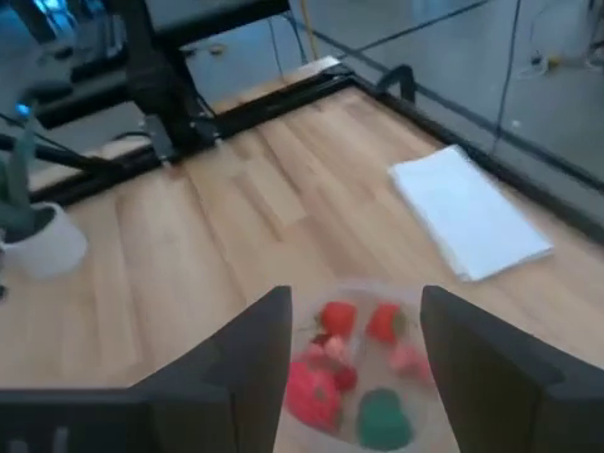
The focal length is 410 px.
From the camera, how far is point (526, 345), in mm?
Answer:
~69 mm
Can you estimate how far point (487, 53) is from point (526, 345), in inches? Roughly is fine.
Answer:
~116 in
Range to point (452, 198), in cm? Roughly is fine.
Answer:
~55 cm
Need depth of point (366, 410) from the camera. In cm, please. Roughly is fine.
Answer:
~34 cm
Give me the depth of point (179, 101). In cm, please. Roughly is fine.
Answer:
~73 cm
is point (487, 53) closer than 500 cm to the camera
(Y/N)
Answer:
Y
